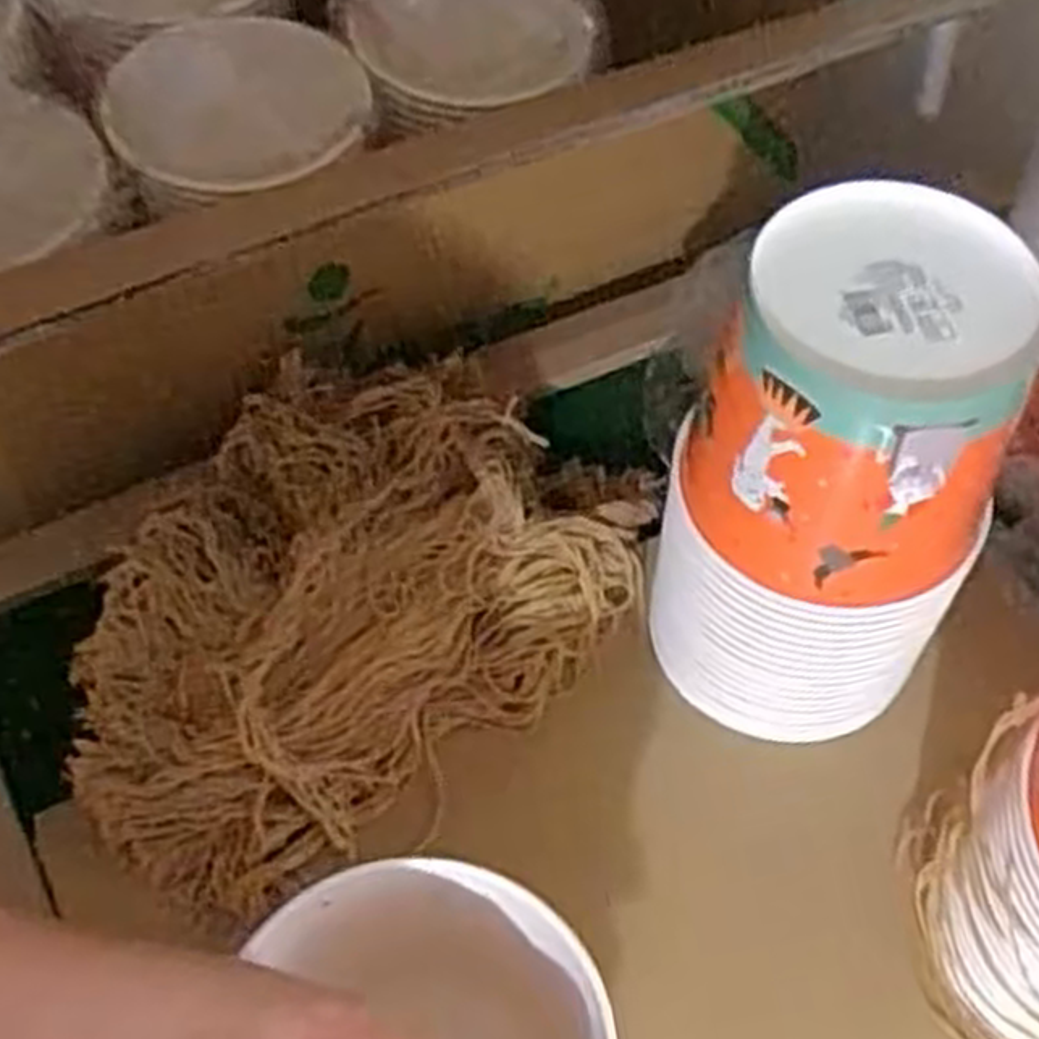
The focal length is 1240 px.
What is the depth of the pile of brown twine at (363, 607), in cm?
71.6
